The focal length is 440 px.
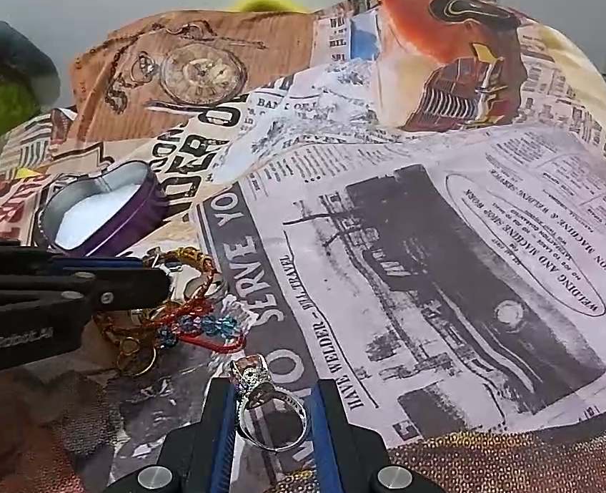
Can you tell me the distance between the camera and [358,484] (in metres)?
0.076

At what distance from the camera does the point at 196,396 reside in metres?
0.151

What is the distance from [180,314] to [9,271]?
8.3cm

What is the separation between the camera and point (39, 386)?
0.160m

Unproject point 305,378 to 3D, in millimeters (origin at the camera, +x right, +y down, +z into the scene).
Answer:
(1, 48, 157)

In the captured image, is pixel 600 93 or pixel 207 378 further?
pixel 600 93

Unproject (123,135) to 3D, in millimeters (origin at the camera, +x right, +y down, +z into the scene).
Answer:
(-245, -158, 564)

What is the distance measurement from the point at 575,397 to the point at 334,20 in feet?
2.485

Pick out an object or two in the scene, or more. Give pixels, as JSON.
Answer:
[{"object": "silver ring", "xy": [269, 420]}]

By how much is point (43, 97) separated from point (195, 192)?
173.4 cm

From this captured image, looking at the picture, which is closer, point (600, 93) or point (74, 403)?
point (74, 403)

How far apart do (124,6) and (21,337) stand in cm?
159.6

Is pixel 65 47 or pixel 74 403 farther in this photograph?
pixel 65 47

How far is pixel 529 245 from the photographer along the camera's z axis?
21.1cm

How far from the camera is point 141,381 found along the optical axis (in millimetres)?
163

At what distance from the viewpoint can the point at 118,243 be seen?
29.1cm

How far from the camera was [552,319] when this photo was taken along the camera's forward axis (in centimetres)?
17.0

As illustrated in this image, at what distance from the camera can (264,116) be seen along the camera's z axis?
0.423 meters
